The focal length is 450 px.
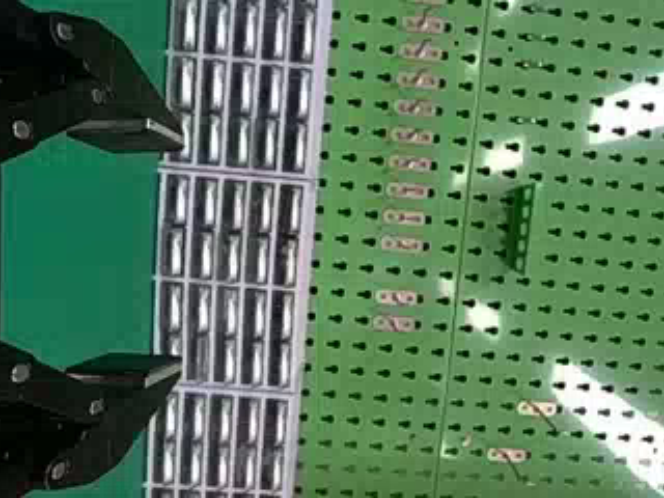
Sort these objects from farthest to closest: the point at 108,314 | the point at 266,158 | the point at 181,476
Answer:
the point at 181,476 → the point at 266,158 → the point at 108,314

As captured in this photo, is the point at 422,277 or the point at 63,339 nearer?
the point at 63,339

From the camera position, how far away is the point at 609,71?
778 mm

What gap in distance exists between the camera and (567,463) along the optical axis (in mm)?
839

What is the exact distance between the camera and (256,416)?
70.1cm

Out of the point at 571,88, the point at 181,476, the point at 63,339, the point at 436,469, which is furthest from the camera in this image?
the point at 436,469

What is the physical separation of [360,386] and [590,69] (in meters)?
0.733

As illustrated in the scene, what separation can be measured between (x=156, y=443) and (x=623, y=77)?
1.032 meters

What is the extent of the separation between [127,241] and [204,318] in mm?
157

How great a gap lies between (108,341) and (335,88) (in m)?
0.546

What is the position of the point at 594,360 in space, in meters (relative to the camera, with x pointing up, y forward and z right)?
(-0.217, 0.822, 0.511)

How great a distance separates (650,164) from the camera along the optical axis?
787 millimetres

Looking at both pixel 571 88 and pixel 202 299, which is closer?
pixel 202 299

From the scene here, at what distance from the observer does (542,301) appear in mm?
820

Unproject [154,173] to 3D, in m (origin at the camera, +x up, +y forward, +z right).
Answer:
(0.110, 0.681, -0.256)

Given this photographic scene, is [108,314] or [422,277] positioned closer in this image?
[108,314]

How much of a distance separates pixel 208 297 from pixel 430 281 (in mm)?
394

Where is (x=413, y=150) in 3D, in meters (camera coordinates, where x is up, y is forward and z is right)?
(0.181, 0.814, 0.151)

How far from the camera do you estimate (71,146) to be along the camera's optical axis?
1.694 ft

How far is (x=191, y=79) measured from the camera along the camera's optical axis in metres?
0.671

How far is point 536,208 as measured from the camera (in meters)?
0.738

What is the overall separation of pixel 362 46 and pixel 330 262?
1.325ft

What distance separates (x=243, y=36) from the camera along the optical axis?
0.671m
